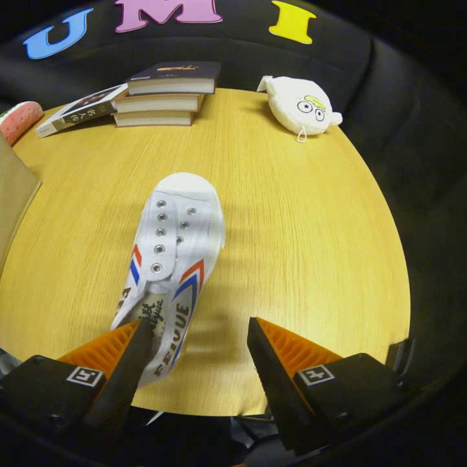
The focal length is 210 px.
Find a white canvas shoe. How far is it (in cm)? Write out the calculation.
Location: (172, 253)
Endpoints: (129, 265), (199, 293)
Span in the image = sqrt((199 - 129)**2 + (293 - 265)**2) = 75 px
Actual span ~ 6.7 cm
Distance = focal length * actual span / span in the image = 210 * 6.7 / 75 = 18.8 cm
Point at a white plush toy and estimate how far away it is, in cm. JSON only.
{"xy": [303, 107], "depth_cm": 29.0}
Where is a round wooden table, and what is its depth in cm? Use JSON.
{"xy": [300, 259], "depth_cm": 23.6}
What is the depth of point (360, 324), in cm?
19.4
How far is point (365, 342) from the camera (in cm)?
18.2
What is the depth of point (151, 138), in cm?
34.1
